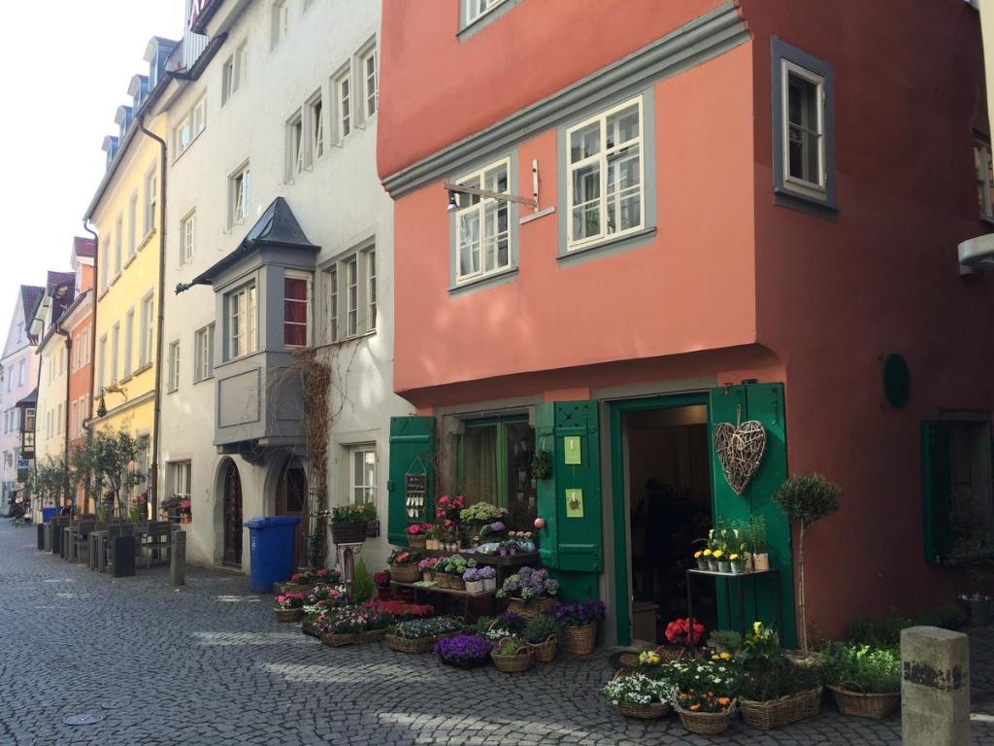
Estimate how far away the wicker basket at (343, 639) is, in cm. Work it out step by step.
Endpoints: (321, 640), (360, 639)
Real span ≈ 39.1 cm
Span in pixels = sqrt((360 - 321)^2 + (640 - 639)^2) = 39 px
Focal length ≈ 970 px
Distance from the camera = focal length * real span / span in pixels = 970 * 39.1 / 39 = 972.5 cm
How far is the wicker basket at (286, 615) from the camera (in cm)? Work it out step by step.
Endpoints: (275, 615), (303, 614)
Real span ≈ 33.8 cm
Span in pixels = sqrt((303 - 275)^2 + (615 - 614)^2) = 28 px
Distance from the camera = focal length * real span / span in pixels = 970 * 33.8 / 28 = 1170.9 cm
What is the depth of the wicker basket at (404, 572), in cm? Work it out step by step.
Endpoints: (389, 573), (420, 573)
Real span ≈ 34.1 cm
Span in pixels = 420 - 389 = 31 px
Distance from the camera = focal length * real span / span in pixels = 970 * 34.1 / 31 = 1067.0 cm
